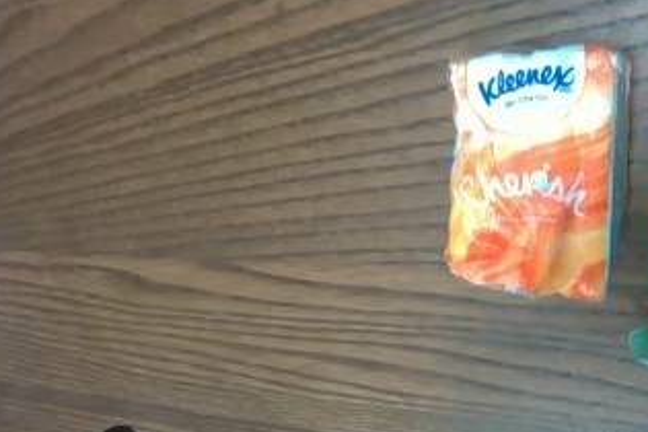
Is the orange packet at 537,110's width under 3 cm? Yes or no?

no

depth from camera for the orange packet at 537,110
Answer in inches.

7.7 in

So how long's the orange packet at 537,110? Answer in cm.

7.4 cm

